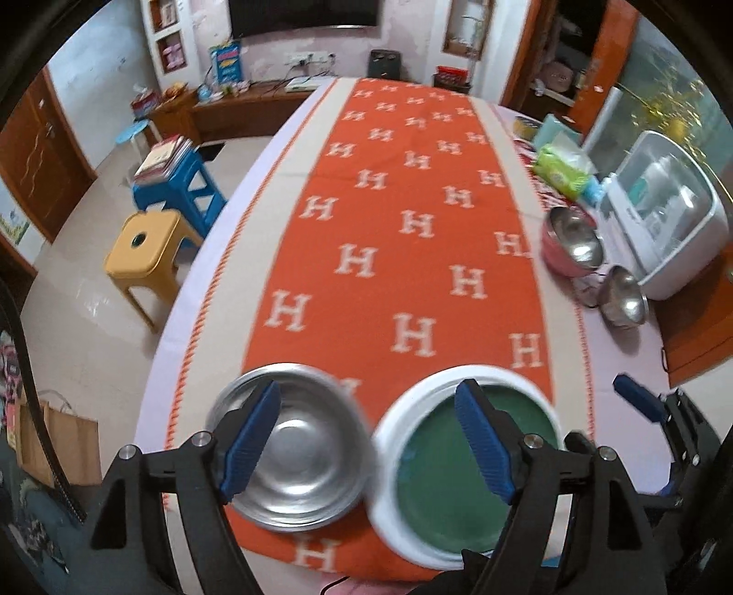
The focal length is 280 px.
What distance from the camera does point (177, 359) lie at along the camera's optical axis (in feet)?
0.94

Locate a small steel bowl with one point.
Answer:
(625, 300)

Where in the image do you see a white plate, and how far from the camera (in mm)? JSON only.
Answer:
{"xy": [412, 403], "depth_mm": 263}

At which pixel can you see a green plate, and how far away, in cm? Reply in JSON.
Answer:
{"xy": [458, 476], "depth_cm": 22.4}

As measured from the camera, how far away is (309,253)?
0.36 meters

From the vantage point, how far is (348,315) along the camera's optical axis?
0.33 meters

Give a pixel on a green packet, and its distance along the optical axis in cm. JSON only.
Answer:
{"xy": [563, 169], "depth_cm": 44.4}

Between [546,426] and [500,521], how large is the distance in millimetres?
109

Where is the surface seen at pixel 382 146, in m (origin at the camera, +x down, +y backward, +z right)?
(-0.326, -0.490, 0.035)

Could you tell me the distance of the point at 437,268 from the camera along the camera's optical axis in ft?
1.18

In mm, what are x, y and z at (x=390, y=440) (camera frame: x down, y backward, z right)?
(123, -245, 24)

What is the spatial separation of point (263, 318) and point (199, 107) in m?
2.23

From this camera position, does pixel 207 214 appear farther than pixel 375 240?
Yes

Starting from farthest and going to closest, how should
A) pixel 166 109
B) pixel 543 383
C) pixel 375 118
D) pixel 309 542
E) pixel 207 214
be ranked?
pixel 166 109, pixel 207 214, pixel 375 118, pixel 543 383, pixel 309 542

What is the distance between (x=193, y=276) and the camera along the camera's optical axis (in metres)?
0.34

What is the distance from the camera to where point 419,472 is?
0.22m

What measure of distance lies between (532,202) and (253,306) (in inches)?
20.48

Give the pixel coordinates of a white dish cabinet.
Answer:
(674, 206)

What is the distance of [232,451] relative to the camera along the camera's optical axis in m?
0.07

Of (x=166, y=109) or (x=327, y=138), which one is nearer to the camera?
(x=327, y=138)

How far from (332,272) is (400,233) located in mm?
115

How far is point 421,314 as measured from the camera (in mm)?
329
